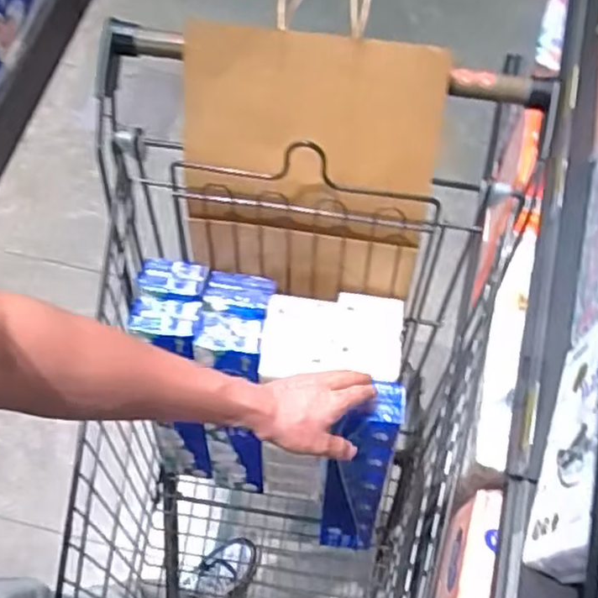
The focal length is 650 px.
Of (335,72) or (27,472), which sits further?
(27,472)

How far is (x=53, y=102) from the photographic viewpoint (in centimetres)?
181.8

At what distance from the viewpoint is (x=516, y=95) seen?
68.8 cm

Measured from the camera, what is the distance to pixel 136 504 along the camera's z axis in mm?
802

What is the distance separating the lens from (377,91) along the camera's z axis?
2.136 ft

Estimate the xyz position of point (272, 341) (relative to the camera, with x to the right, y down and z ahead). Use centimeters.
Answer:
(-2.9, 4.9, 72.4)

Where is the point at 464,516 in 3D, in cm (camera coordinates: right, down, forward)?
(26.3, 34.5, 99.2)

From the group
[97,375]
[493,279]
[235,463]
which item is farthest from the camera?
[235,463]

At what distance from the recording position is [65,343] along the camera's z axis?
428 millimetres

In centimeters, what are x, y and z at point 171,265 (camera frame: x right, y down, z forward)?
(-14.8, -3.5, 77.7)

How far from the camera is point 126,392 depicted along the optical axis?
18.39 inches

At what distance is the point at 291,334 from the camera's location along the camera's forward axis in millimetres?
727

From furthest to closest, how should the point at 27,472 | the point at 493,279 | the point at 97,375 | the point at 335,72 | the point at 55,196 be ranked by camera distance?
the point at 55,196, the point at 27,472, the point at 493,279, the point at 335,72, the point at 97,375

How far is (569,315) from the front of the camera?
0.991 m

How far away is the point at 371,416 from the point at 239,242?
247mm

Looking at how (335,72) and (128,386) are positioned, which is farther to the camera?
(335,72)

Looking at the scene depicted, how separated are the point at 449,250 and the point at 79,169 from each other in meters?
1.344

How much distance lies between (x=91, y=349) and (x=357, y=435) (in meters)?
0.322

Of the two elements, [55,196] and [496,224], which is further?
[55,196]

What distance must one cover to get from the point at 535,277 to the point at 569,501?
14.49 inches

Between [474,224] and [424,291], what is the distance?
109mm

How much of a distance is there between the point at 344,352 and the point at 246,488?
0.324 m

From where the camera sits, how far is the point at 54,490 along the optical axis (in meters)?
1.350
